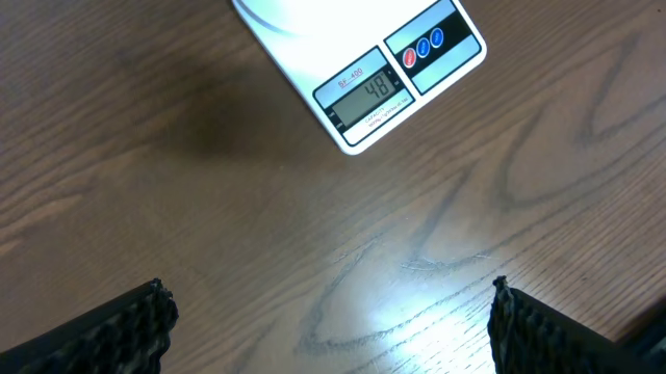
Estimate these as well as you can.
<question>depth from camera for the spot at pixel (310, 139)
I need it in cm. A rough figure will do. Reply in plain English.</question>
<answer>Maybe 29 centimeters.</answer>
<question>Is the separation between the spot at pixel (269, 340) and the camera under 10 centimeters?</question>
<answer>no</answer>
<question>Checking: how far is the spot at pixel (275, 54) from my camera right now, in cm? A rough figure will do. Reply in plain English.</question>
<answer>27 centimeters or so.</answer>
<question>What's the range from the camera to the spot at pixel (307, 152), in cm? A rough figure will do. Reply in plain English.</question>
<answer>About 29 centimeters.</answer>
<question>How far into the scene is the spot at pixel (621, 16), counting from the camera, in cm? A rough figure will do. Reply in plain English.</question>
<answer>Looks like 30 centimeters.</answer>
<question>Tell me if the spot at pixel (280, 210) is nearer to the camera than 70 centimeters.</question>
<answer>yes</answer>
